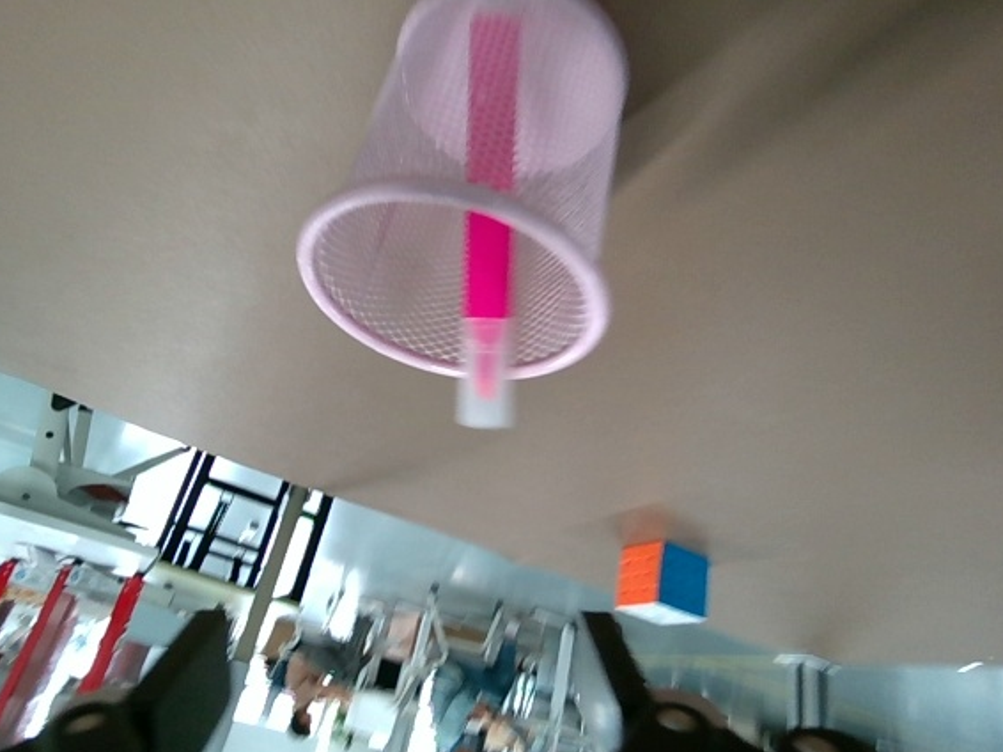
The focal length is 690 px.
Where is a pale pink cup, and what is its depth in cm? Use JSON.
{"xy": [410, 171], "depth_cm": 18.3}
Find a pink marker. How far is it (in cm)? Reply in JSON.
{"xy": [486, 263], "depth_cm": 22.9}
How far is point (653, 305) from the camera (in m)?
0.346
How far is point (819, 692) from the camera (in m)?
1.068
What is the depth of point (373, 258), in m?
0.222
